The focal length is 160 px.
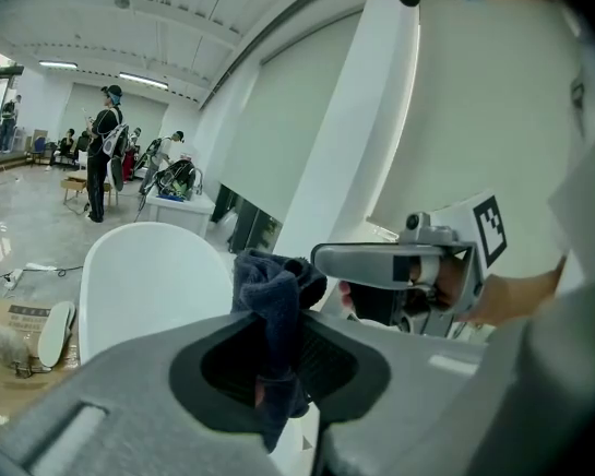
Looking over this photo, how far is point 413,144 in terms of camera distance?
1.471 ft

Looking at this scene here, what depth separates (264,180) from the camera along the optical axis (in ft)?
3.367

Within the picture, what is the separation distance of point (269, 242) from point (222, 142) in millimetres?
1277

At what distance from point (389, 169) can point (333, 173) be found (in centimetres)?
21.0

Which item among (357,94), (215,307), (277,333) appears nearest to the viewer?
(277,333)

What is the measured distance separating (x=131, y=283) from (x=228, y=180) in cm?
119.1

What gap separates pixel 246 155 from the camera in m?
1.266

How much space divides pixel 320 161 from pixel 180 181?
1400mm

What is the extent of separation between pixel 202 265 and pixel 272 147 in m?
0.889

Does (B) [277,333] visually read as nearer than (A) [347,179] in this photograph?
Yes

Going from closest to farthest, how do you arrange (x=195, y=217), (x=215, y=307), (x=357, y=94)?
(x=357, y=94), (x=215, y=307), (x=195, y=217)

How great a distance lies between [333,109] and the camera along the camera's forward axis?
479 mm

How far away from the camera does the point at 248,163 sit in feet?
3.984

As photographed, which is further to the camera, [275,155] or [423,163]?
[275,155]

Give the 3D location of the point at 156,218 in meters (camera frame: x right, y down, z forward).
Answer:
(-1.010, -0.132, 0.934)

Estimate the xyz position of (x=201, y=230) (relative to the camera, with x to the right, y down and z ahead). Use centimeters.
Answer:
(-78.6, -5.5, 121.5)

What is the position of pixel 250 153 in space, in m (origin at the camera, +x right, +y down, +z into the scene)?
(-0.375, -0.700, 1.222)

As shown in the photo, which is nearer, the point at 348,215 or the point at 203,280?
the point at 348,215

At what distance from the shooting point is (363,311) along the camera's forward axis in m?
0.179

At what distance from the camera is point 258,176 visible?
1084mm

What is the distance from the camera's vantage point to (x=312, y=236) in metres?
0.510

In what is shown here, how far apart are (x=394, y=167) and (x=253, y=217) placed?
1.145 meters

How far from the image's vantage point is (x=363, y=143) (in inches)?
16.07
